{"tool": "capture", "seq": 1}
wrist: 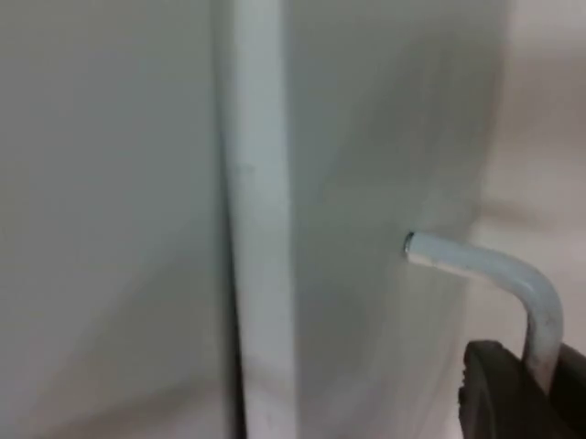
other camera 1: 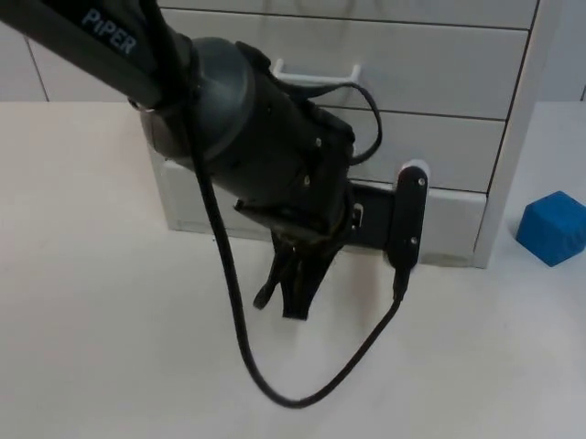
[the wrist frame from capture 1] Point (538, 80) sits 13.3 centimetres from the camera.
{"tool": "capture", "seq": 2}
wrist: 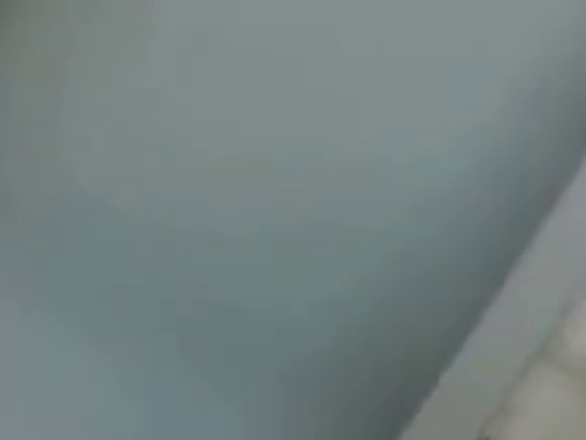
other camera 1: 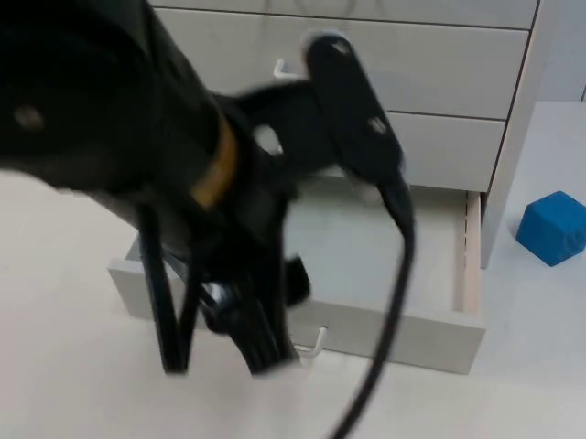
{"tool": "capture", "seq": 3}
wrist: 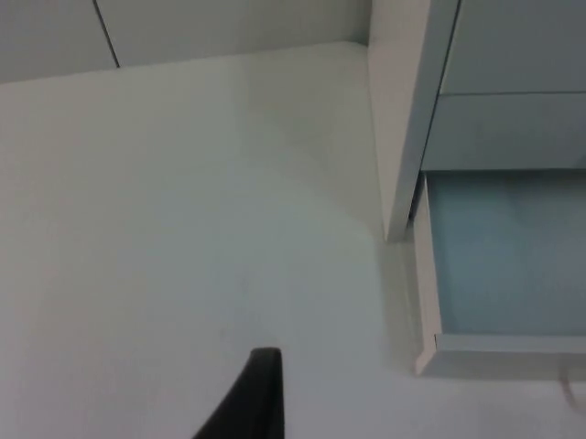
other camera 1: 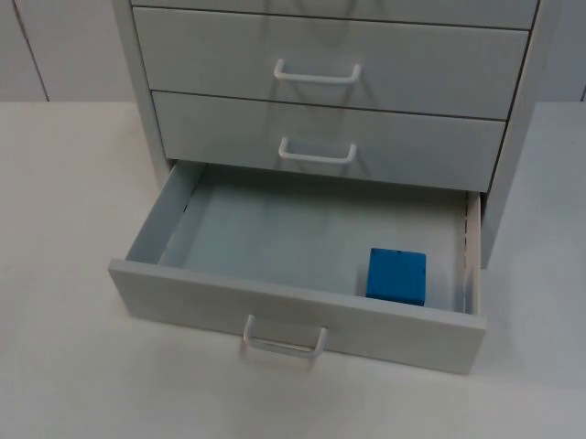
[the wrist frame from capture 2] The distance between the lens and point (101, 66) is 34.3 centimetres.
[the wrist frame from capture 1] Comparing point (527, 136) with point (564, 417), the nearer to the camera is point (564, 417).
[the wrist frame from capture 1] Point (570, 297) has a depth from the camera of 14.6 centimetres.
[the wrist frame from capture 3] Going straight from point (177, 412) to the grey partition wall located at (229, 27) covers 41.9 centimetres.
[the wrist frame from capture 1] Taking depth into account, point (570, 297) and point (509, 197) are 3.0 centimetres apart.
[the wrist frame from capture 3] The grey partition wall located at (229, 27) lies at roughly 63.3 centimetres from the camera.
